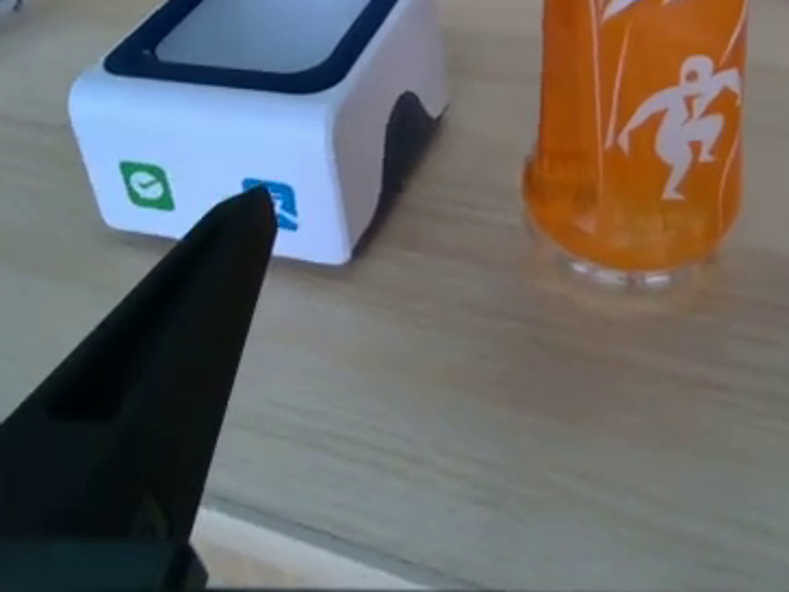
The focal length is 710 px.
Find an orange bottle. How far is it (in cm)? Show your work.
Pixel: (631, 172)
Opposite edges: (544, 57), (743, 67)
Size in pixels = √((743 − 544)² + (67 − 57)²) = 199 px
True size ≈ 4.9 cm
Depth = focal length × true size ÷ size in pixels = 710 × 4.9 ÷ 199 = 17.5 cm
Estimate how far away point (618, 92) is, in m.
0.17
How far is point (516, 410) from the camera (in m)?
0.20
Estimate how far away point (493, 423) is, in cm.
19.3
